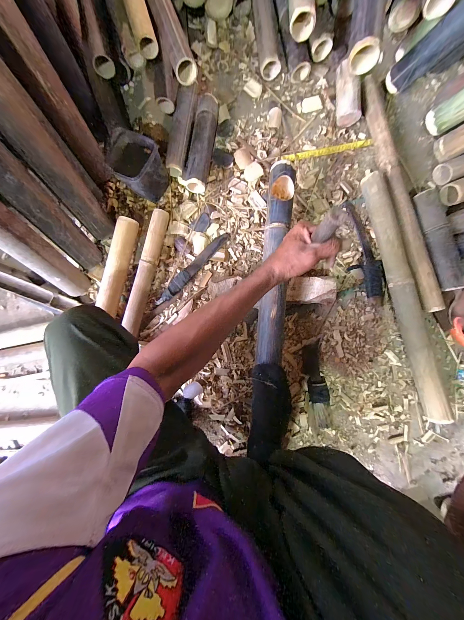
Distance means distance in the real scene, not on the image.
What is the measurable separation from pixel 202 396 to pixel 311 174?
2.311ft

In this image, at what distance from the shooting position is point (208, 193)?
0.64 meters

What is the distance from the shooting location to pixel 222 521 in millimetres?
180

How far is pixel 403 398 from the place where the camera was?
58.8cm

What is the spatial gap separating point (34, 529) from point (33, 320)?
28.80 inches

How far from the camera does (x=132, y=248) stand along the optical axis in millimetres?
615

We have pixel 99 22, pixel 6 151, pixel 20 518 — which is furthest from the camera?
pixel 99 22

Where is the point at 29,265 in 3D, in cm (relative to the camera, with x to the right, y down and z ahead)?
(-46.3, -10.1, 49.8)

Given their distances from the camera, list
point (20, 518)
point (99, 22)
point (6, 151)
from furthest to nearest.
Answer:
point (99, 22)
point (6, 151)
point (20, 518)

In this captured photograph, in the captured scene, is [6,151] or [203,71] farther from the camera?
[203,71]

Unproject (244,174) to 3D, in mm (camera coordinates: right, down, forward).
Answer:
(35, -394, 632)

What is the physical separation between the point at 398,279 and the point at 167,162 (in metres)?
0.69

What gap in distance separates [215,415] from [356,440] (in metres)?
0.39

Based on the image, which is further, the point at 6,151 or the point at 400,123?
the point at 400,123

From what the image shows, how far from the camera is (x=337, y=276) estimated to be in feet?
2.02

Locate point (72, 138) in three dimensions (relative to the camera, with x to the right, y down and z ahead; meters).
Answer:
(-0.387, -0.415, 0.529)

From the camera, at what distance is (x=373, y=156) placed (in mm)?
620

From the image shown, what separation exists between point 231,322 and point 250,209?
423mm

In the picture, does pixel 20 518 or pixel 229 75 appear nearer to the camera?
pixel 20 518

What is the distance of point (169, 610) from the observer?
0.457ft

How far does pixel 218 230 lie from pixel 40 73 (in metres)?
0.46

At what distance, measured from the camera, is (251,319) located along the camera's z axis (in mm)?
609

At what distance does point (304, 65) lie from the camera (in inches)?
23.89
